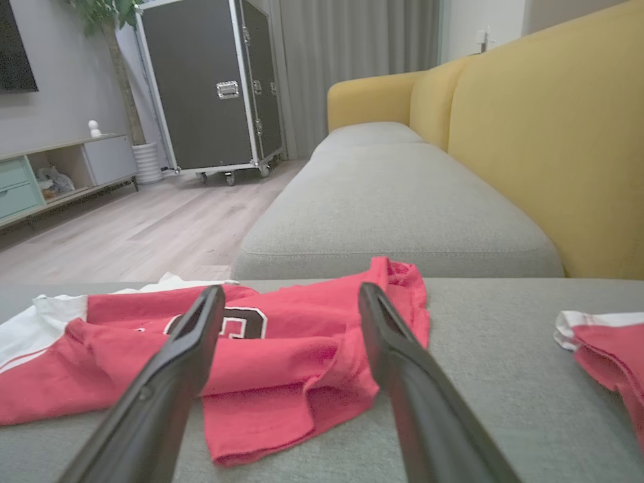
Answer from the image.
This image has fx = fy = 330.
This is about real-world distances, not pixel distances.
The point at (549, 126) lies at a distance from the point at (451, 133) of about 2.7 ft.
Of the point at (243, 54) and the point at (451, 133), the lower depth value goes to the point at (451, 133).
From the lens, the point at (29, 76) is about 6.9 ft away.
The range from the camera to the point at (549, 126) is 2.1 ft.
